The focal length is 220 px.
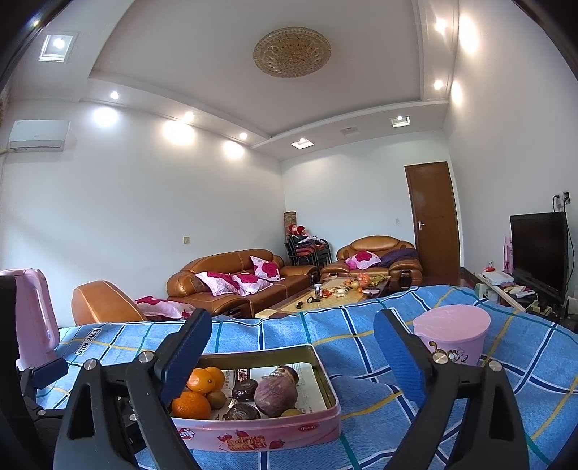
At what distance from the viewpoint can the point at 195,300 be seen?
2.005 m

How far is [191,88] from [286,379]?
3.062 meters

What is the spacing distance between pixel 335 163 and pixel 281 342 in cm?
447.4

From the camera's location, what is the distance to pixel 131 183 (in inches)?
78.33

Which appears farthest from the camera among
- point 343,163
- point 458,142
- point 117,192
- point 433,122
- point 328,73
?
point 343,163

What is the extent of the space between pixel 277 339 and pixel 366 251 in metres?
3.505

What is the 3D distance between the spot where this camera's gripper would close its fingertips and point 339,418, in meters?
0.132

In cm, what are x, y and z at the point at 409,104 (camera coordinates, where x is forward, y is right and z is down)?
(256.3, 184.5, -225.6)

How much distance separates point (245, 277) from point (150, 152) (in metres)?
2.030

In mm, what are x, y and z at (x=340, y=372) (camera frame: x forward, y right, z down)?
(274, 69, 174)

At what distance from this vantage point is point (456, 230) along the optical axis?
325.6 cm

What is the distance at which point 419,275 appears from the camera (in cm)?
268.5

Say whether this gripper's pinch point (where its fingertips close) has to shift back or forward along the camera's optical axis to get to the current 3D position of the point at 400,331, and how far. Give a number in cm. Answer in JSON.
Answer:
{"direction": "back", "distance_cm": 4.0}

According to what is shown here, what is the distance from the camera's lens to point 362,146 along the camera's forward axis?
3.991 meters

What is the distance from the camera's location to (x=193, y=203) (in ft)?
9.171

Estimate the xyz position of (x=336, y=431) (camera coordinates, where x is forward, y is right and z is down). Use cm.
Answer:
(15.8, 4.3, 17.7)

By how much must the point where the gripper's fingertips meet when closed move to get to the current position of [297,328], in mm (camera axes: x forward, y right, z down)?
(232, 9, 98)

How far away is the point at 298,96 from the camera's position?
2634 mm

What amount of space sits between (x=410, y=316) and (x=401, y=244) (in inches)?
137.98

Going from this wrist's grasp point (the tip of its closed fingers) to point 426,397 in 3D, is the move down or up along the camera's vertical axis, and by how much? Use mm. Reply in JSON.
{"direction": "down", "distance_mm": 17}

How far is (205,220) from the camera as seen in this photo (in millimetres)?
2953

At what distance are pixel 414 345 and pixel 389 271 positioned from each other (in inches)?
122.14

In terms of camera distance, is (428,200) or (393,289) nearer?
(393,289)

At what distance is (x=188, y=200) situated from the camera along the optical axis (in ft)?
8.938

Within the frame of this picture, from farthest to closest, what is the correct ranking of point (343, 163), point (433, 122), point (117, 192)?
point (343, 163), point (433, 122), point (117, 192)

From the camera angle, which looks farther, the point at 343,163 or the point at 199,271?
the point at 343,163

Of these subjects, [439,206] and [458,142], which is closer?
[458,142]
